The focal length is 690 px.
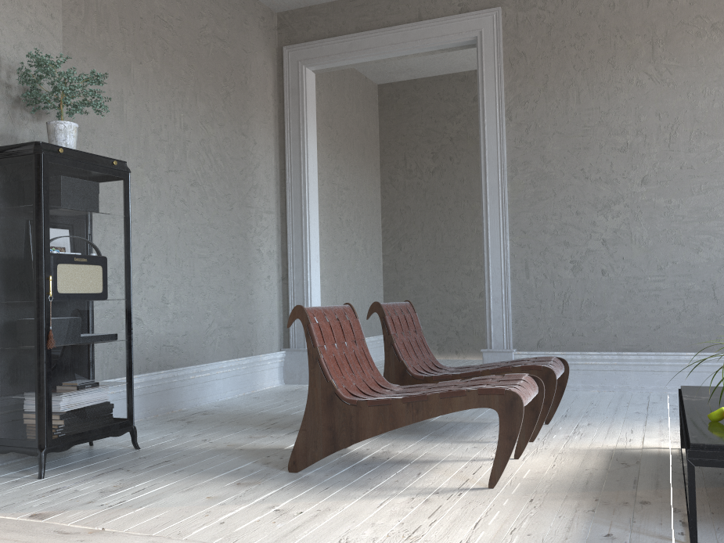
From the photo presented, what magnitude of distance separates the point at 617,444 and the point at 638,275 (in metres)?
2.01

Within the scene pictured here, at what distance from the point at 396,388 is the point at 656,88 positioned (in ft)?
10.5

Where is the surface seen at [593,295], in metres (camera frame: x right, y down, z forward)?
(1.71, 0.18, 5.08)

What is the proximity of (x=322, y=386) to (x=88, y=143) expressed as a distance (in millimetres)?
2280

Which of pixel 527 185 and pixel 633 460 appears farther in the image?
pixel 527 185

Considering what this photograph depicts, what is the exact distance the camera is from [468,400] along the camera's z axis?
8.72 feet

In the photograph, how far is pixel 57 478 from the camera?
3008 mm

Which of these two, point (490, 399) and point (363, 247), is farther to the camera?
point (363, 247)

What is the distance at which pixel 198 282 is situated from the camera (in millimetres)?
5058

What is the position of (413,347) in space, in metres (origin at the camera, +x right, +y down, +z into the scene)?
(0.29, 0.43, 3.91)

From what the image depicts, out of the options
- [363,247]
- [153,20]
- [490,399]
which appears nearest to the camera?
[490,399]

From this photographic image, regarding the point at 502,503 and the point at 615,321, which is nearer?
the point at 502,503

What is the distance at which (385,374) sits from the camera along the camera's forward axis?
3.72 meters

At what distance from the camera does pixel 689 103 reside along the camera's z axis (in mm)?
4849

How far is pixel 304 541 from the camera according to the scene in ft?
6.93

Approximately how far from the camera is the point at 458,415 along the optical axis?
4.23 metres

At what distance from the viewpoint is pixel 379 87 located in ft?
27.5

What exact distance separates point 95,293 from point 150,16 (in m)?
2.28

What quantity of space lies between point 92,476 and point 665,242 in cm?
397

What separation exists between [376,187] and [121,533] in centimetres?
634

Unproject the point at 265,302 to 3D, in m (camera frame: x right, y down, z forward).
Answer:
(-0.81, 0.26, 5.88)

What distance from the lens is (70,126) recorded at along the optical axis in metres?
3.34

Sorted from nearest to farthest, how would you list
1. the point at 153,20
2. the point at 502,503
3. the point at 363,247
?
the point at 502,503
the point at 153,20
the point at 363,247
